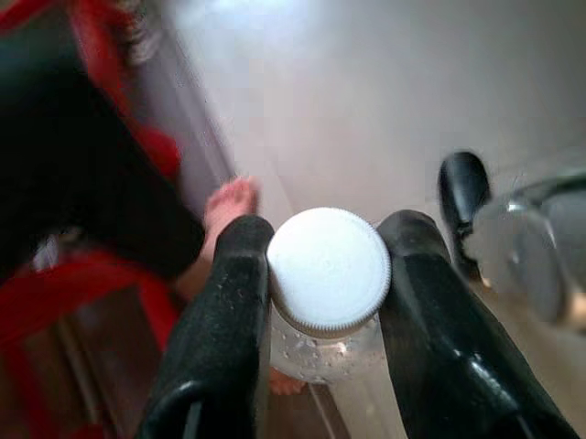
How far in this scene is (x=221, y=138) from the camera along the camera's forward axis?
0.690 metres

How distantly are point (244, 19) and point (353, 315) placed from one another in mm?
702

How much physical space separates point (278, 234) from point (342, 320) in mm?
24

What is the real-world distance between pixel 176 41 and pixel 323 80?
0.304 metres

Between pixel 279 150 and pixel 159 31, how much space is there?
34.1 cm

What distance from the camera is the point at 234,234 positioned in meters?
0.089

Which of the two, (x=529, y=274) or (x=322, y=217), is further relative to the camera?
(x=529, y=274)

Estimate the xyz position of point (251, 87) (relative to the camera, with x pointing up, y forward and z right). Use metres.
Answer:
(0.233, 0.660, -0.074)

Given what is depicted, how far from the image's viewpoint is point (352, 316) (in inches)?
3.01

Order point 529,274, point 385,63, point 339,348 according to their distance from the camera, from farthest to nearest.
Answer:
point 385,63 → point 529,274 → point 339,348

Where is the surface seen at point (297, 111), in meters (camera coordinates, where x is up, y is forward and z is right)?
(0.184, 0.639, 0.007)

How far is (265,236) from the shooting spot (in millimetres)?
91

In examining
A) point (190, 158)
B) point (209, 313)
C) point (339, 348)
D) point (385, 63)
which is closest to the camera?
point (209, 313)

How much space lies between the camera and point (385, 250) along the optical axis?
82 millimetres

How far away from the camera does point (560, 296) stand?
0.741ft

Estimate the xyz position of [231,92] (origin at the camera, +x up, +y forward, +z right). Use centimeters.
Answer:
(22.7, 67.1, -11.2)

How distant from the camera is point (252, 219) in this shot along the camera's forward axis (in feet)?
0.320

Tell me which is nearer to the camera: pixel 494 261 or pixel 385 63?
pixel 494 261

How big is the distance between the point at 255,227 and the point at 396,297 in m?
0.038

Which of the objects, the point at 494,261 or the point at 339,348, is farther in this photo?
the point at 494,261

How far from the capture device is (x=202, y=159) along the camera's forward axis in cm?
70.3

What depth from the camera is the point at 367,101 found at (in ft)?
1.996

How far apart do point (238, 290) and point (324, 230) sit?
0.028 meters
